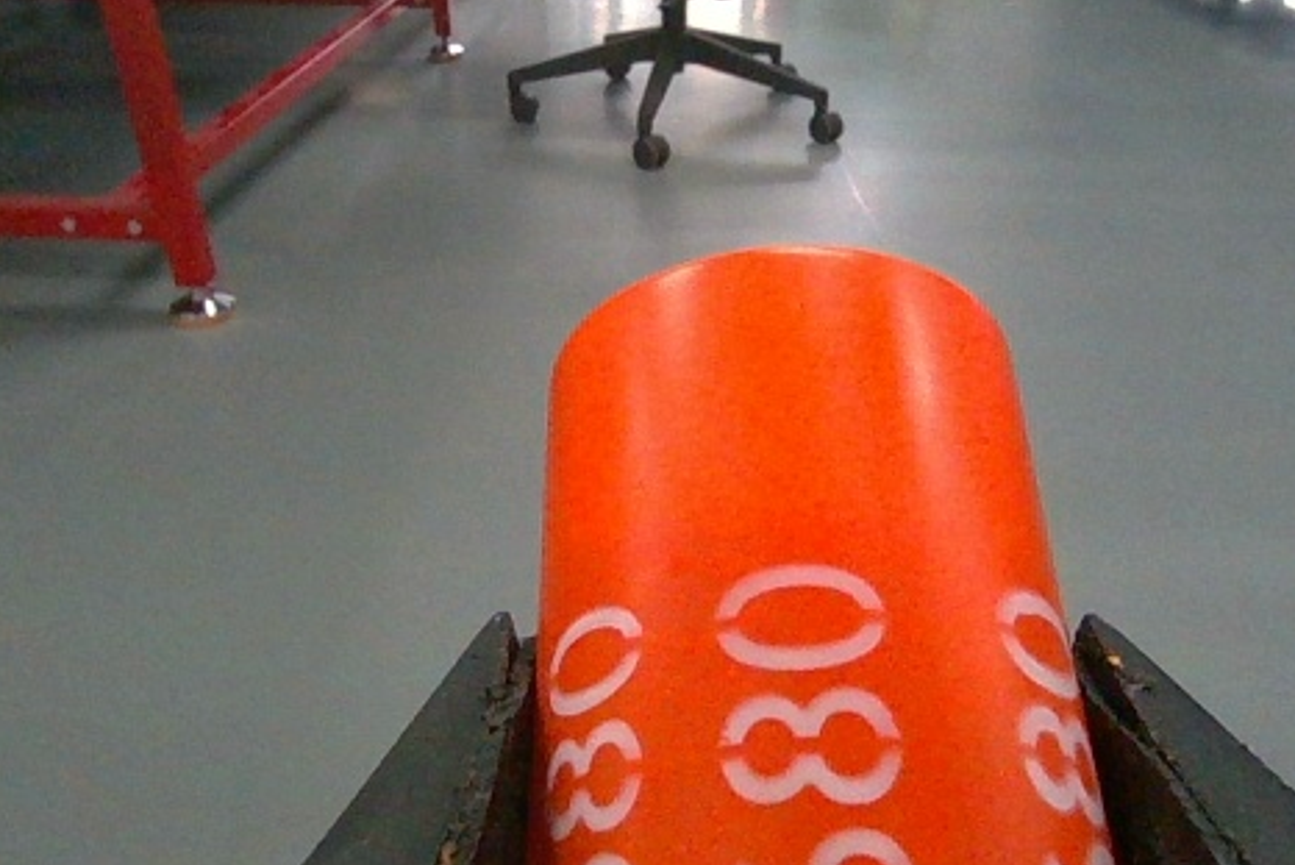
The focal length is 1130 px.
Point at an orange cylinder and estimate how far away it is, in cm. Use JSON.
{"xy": [821, 824], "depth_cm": 7.0}
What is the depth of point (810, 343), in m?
0.090
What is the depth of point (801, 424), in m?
0.085
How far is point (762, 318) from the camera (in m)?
0.092
